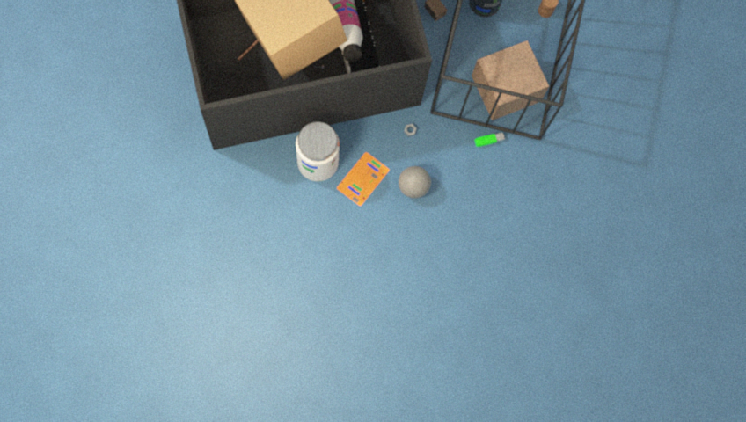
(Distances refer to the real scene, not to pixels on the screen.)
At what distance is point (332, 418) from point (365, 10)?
0.716 meters

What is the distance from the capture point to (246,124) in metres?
1.907

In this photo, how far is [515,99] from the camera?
1964 millimetres

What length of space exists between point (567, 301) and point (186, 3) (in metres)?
0.848

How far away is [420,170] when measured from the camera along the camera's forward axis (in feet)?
6.416

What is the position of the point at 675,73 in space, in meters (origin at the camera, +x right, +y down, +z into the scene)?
(0.555, -0.253, 2.073)

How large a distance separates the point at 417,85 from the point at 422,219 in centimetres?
23.7

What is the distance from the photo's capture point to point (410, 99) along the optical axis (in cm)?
199.1

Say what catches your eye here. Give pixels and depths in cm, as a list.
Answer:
- block [435,9]: 205.5 cm
- cylinder [547,8]: 204.9 cm

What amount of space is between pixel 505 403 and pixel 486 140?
46.5 cm

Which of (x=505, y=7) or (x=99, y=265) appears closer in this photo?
(x=99, y=265)

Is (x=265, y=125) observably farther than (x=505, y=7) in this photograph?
No

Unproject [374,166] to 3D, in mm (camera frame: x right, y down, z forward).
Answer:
(2, -79, 2005)

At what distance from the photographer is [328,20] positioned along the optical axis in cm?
179.3

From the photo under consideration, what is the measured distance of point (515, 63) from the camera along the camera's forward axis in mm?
1976

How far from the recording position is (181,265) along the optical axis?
1.948 meters

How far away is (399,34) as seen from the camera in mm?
2040

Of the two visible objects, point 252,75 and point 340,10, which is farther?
point 252,75
